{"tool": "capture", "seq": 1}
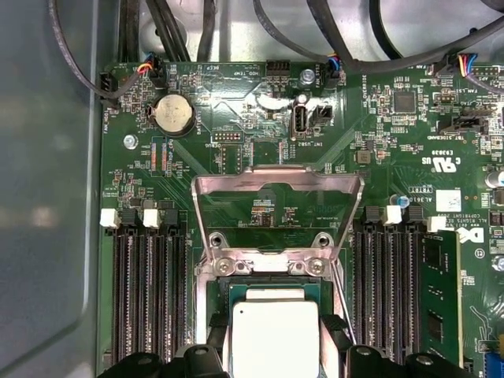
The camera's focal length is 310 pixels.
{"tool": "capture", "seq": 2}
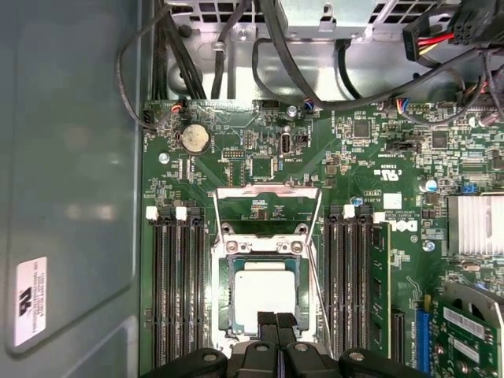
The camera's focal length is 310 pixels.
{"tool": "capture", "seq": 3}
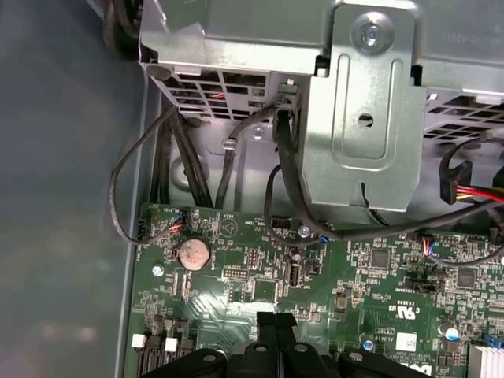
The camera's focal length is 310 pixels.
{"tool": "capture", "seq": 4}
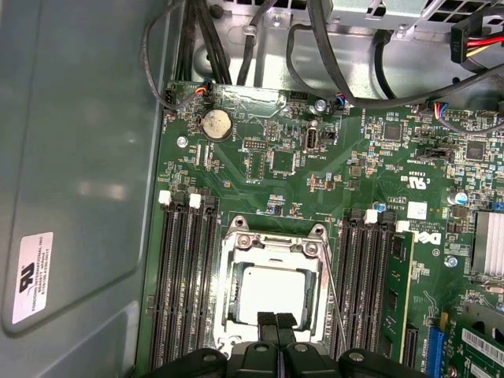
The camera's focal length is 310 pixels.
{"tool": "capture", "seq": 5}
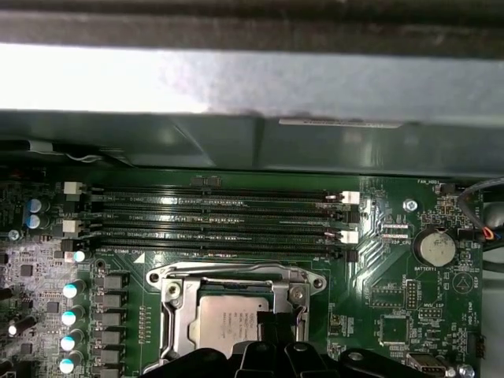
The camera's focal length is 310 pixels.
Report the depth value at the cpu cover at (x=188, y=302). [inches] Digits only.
6.8
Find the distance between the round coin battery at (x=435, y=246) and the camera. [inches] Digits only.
6.8
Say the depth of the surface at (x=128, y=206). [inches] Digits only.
7.0
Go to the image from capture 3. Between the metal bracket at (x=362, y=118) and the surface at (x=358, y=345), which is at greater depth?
surface at (x=358, y=345)
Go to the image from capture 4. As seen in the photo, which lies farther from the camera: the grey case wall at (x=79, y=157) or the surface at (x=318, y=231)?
surface at (x=318, y=231)
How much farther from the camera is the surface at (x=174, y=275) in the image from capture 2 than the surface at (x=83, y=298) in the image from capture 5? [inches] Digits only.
1.8
